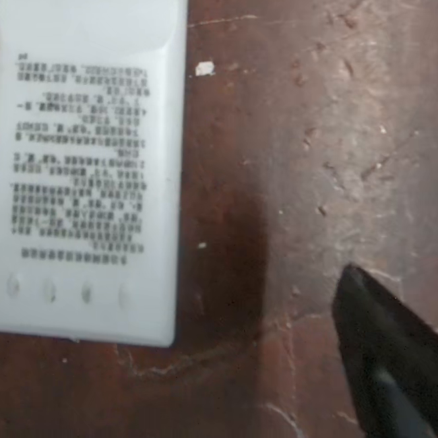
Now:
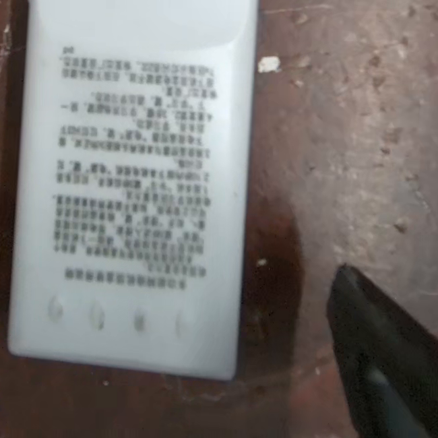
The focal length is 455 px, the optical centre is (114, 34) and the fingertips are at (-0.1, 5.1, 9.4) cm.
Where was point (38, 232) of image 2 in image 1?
out of view
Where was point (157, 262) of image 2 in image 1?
[101, 241]
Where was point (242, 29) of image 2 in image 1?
[172, 36]
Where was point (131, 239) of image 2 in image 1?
[78, 220]
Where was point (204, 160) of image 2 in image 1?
[140, 149]
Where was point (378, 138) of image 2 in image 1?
[300, 131]
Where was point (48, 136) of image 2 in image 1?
[6, 132]
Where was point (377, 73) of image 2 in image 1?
[298, 74]
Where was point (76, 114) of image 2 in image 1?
[30, 112]
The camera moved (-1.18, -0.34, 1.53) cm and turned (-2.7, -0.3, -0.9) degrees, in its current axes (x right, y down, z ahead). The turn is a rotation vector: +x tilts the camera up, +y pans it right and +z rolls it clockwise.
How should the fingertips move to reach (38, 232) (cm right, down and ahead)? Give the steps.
Same point in image 1: out of view, so can't triangulate
Estimated depth ~ 9.4 cm
Right of the camera ~ -1.6 cm
Down from the camera ~ 3.8 cm
Offset = (right, down, depth) - fingertips = (-1.6, 3.8, 9.4) - (-0.1, 5.1, 9.4) = (-1.5, -1.3, 0.0) cm
Between the fingers? maybe
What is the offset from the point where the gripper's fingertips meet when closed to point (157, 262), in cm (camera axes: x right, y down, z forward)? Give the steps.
Same point in image 1: (101, 241)
Lens distortion: small
Corrected for the turn = (101, 241) rotated by (2.7, 0.3, 0.9) degrees = (101, 215)
Shift in x = 101 - 157 = -56 px
Pixels from centre = 101 - 114 = -13 px
Depth = (focal length * move right - pixels from centre * move ahead) / shift = (455 * (-1.18) - (-13) * 1.53) / (-56) = (-536.9 - (-19.89)) / (-56) = -517.01 / (-56) = 9.2 cm
Right of the camera ~ 0.9 cm
Down from the camera ~ 4.3 cm
Offset = (right, down, depth) - fingertips = (0.9, 4.3, 9.2) - (-0.1, 5.1, 9.4) = (1.0, -0.8, -0.2) cm
Between the fingers? yes
